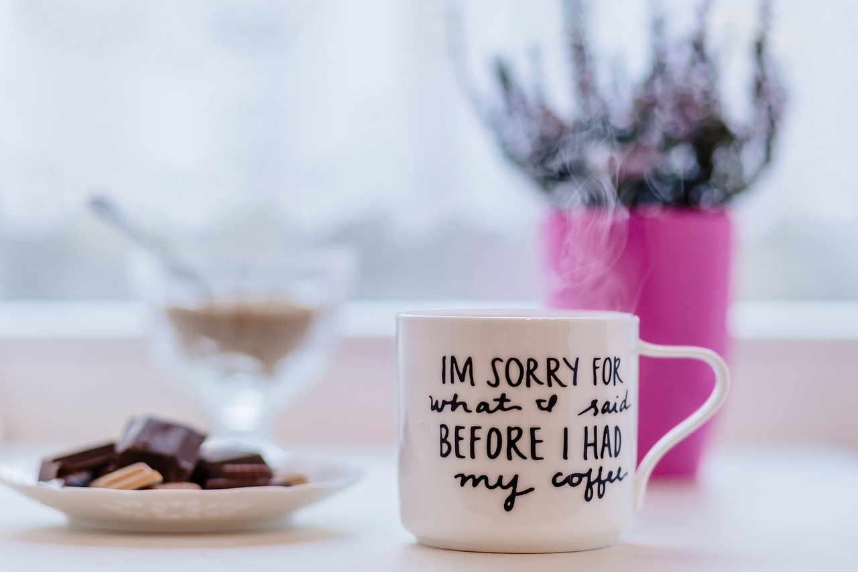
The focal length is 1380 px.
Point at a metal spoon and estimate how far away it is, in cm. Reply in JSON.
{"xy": [145, 241], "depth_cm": 73.4}
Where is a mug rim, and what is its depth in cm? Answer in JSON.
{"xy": [517, 314], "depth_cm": 51.4}
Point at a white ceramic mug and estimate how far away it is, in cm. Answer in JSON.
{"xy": [526, 426], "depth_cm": 47.7}
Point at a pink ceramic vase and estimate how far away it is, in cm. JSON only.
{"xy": [656, 293], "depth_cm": 61.5}
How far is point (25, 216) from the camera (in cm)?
86.2
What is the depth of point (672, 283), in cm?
61.6
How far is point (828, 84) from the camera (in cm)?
84.1
